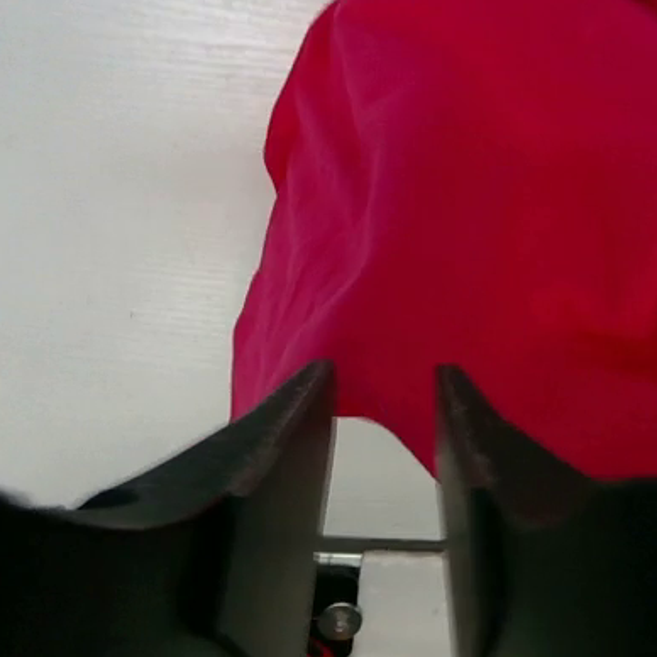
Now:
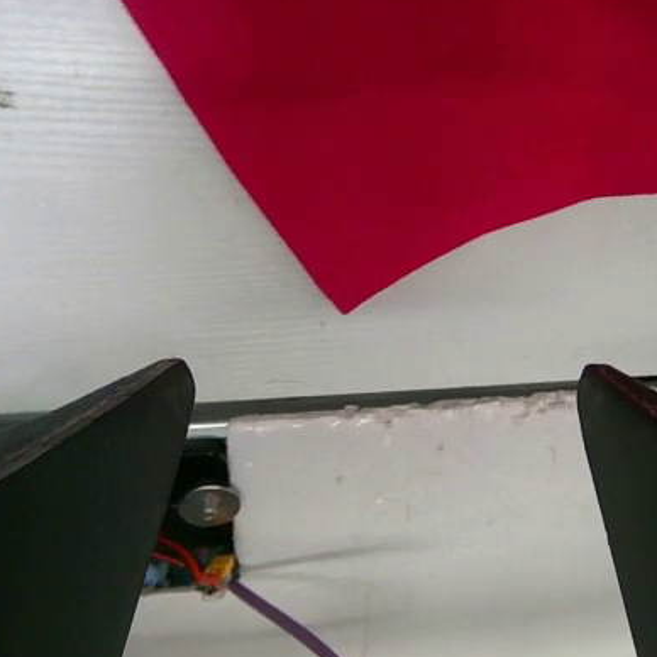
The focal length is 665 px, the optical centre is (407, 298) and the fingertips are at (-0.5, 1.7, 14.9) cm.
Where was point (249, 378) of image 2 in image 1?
[384, 521]
